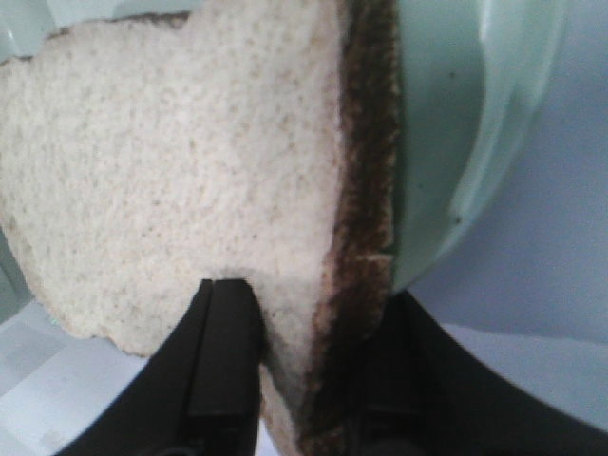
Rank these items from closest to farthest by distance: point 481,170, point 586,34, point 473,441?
point 473,441 < point 586,34 < point 481,170

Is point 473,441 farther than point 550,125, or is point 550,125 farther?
point 550,125

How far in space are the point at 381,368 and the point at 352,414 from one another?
0.40 inches

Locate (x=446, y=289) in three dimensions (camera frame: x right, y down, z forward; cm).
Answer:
(3.8, 2.2, 12.6)

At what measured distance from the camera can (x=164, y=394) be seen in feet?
0.247

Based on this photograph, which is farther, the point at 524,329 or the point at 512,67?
the point at 524,329

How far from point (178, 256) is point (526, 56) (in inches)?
3.68

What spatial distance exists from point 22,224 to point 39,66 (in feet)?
0.207

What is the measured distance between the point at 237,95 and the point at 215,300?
44 mm

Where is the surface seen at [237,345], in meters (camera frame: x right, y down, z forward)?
(-0.013, 0.026, 0.087)

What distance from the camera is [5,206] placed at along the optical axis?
0.165 meters

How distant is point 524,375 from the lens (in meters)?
0.126

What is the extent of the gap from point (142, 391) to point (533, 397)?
62mm

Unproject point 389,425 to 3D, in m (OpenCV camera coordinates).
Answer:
(0.014, 0.035, 0.076)

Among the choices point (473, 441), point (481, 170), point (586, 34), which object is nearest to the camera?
point (473, 441)

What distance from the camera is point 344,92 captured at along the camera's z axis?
77 mm

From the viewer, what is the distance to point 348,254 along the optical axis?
8.6 centimetres

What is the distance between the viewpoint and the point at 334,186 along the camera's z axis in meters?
0.083

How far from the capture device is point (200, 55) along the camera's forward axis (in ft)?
0.314

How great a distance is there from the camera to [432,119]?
9.9 cm

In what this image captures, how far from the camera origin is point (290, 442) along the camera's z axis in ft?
0.339

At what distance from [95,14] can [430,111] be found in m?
0.102
